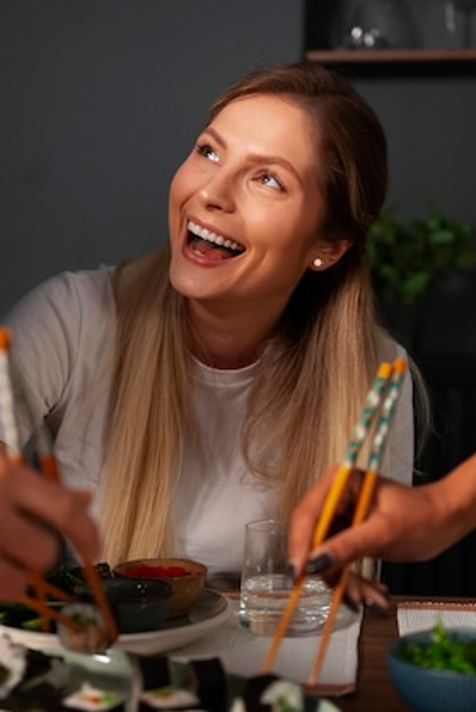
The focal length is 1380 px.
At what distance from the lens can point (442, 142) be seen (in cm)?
373

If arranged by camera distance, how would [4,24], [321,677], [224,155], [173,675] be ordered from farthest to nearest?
[4,24], [224,155], [321,677], [173,675]

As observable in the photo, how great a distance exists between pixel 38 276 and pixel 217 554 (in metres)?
1.77

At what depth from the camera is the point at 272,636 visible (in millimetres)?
1502

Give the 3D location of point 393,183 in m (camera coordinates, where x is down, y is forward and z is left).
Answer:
(-0.47, 3.74, -0.42)

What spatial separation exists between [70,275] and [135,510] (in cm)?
41

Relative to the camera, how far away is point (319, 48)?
3.73 m

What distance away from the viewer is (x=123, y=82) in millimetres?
3539

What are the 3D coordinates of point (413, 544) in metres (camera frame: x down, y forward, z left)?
(0.19, 1.38, -0.18)

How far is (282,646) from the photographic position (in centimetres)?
147

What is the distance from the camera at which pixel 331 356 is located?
2132mm

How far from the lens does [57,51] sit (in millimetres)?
3552

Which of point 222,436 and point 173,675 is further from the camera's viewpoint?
point 222,436

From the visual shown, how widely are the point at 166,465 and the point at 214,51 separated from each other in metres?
1.78

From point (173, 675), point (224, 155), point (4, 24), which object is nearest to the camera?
point (173, 675)

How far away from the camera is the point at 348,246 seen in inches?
87.7

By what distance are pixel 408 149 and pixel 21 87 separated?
3.44 feet

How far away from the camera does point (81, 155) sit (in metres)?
3.57

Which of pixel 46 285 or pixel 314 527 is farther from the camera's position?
pixel 46 285

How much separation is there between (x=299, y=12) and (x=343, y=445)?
5.79ft

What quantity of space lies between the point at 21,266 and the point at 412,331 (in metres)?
1.05

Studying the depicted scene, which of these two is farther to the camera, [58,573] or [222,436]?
[222,436]

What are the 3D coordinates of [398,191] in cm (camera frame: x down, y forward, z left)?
(-45, 374, -44)
